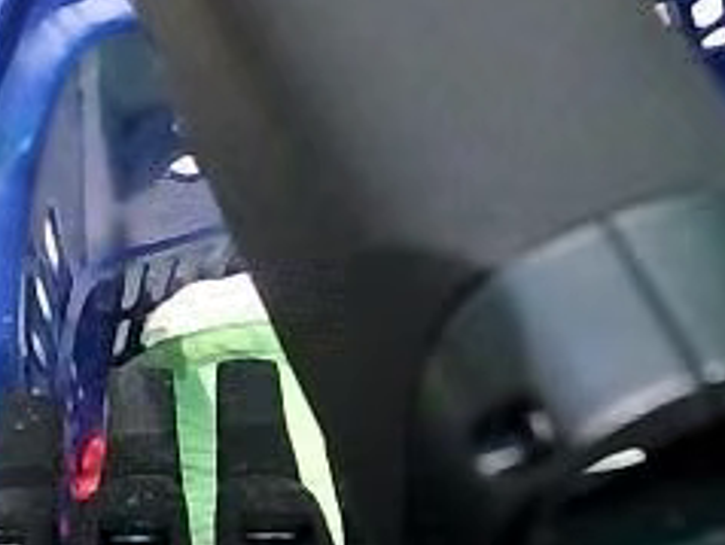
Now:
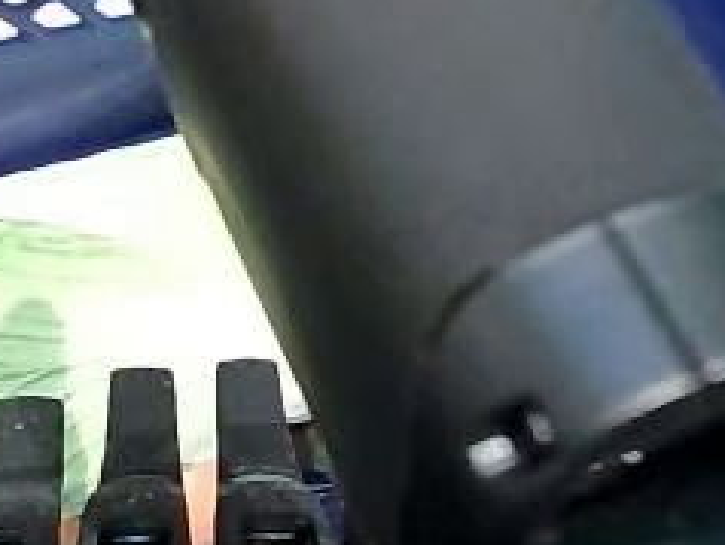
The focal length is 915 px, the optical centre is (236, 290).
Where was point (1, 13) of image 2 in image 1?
hidden
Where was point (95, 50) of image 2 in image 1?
hidden
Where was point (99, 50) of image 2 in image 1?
hidden
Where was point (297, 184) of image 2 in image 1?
on the gripper
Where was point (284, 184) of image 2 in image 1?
on the gripper
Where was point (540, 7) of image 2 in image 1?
on the gripper
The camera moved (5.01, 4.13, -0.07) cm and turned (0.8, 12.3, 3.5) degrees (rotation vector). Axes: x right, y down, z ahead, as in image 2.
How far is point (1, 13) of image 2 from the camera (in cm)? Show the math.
Match in image 1: hidden, so can't triangulate
Depth ≈ 33.7 cm
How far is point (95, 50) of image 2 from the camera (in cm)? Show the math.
Match in image 1: hidden, so can't triangulate
Depth ≈ 38.4 cm
